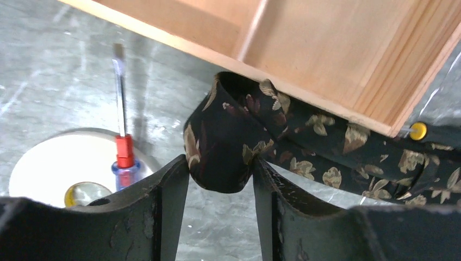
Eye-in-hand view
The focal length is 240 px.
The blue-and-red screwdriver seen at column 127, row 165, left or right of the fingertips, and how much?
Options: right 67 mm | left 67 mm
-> left 67 mm
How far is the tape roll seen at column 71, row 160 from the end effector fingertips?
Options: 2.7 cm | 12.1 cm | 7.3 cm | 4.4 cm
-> 12.1 cm
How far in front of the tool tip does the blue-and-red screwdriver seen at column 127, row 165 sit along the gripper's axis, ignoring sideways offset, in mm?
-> 6 mm
